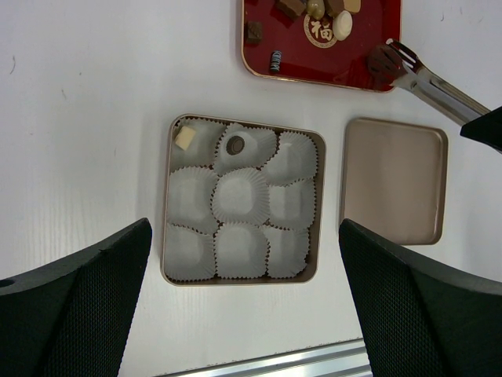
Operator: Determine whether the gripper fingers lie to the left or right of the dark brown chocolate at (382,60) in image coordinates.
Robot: left
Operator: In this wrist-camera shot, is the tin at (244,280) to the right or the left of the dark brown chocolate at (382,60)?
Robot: left
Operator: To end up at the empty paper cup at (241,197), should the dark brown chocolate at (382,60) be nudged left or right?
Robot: left
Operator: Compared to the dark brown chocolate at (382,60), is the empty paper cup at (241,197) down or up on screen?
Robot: down
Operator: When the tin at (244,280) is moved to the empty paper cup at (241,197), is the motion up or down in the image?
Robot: up
